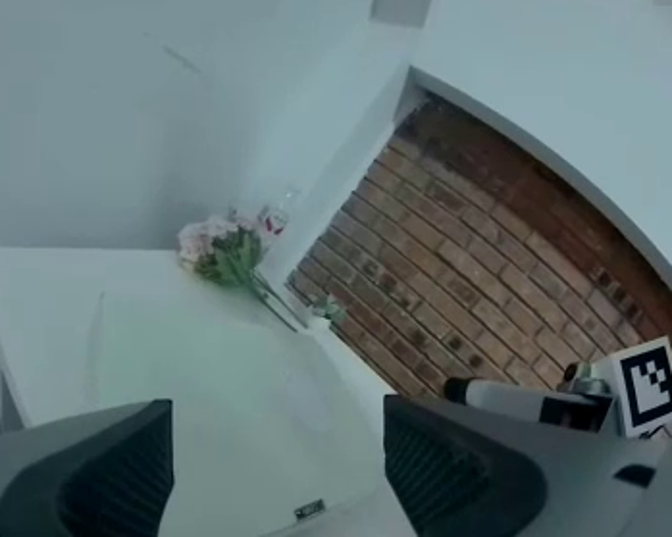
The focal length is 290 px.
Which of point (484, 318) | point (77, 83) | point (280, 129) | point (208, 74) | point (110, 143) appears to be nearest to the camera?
point (77, 83)

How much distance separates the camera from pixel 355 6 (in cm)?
59.4

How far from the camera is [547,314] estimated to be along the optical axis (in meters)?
0.765

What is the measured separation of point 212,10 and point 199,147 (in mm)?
260

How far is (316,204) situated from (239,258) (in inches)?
14.07

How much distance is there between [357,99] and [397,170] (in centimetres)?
26.5

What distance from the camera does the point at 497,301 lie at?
0.803 m

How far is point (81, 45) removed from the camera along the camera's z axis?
230mm

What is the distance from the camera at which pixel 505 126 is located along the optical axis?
2.216 ft

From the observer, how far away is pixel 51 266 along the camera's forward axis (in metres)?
0.266

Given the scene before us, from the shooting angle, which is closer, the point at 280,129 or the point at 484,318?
the point at 280,129

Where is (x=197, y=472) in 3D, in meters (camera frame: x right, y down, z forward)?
(-0.104, 0.165, 0.186)

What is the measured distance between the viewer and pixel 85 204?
0.378 metres

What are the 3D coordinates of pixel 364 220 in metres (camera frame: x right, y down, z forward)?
(0.091, -0.149, 0.903)

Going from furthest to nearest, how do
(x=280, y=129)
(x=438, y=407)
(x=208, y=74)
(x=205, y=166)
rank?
(x=280, y=129) > (x=205, y=166) > (x=208, y=74) > (x=438, y=407)

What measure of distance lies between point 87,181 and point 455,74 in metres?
0.859

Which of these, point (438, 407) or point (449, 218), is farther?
point (449, 218)

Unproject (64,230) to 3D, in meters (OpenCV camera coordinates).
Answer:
(-0.458, -0.066, 0.364)

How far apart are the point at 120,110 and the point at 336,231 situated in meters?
0.688

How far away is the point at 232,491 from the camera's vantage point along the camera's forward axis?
0.189 meters

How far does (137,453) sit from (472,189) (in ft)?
3.034

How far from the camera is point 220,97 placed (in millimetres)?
484

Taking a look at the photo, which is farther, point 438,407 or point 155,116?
point 155,116
